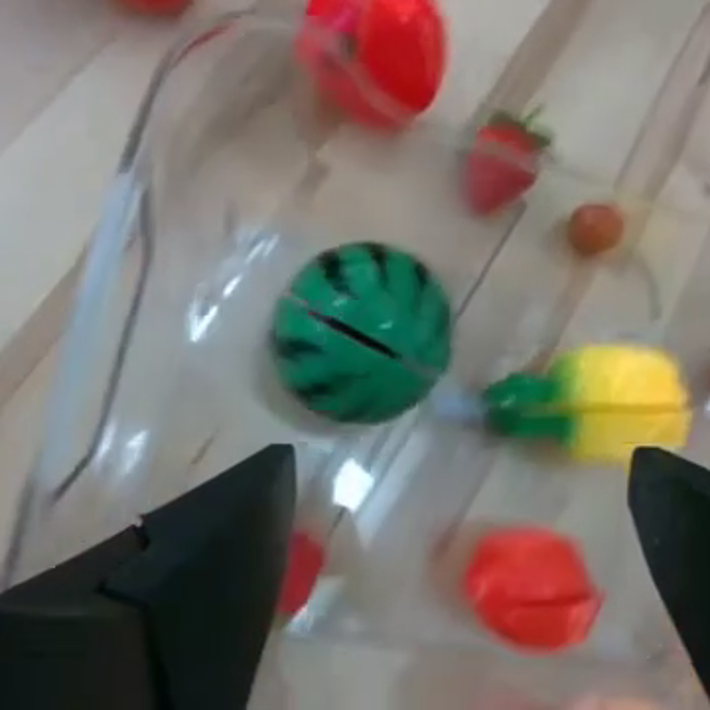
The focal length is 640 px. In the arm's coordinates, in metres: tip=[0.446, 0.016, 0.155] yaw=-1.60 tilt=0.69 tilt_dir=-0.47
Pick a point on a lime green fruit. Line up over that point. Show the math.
Lime green fruit: pixel (359, 328)
Spot straight below the gripper: (310, 507)
Error right in the image ≈ 0.003 m
Error up in the image ≈ 0.054 m
Image right, in the arm's axes = (cos(yaw), sin(yaw)) = (cos(-1.60), sin(-1.60)) = (-0.029, -1.000)
Image up, in the arm's axes = (-sin(yaw), cos(yaw)) = (1.000, -0.029)
Move = error right × image right + error up × image up = 0.003 × (-0.029, -1.000) + 0.054 × (1.000, -0.029) = (0.054, -0.005) m
Target = tip + move = (0.446, 0.016) + (0.054, -0.005) = (0.500, 0.011) m
Distance to move = √(0.054² + (-0.005)²) = 0.054 m
Lined up already (within 0.02 m)? 0.054 ≥ 0.02, so no
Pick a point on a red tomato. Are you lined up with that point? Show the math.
Red tomato: pixel (387, 30)
Spot straight below the gripper: (310, 507)
Error right in the image ≈ 0.010 m
Error up in the image ≈ 0.167 m
Image right, in the arm's axes = (cos(yaw), sin(yaw)) = (cos(-1.60), sin(-1.60)) = (-0.029, -1.000)
Image up, in the arm's axes = (-sin(yaw), cos(yaw)) = (1.000, -0.029)
Move = error right × image right + error up × image up = 0.010 × (-0.029, -1.000) + 0.167 × (1.000, -0.029) = (0.167, -0.015) m
Target = tip + move = (0.446, 0.016) + (0.167, -0.015) = (0.613, 0.001) m
Distance to move = √(0.167² + (-0.015)²) = 0.168 m
Lined up (within 0.02 m)? 0.168 ≥ 0.02, so no
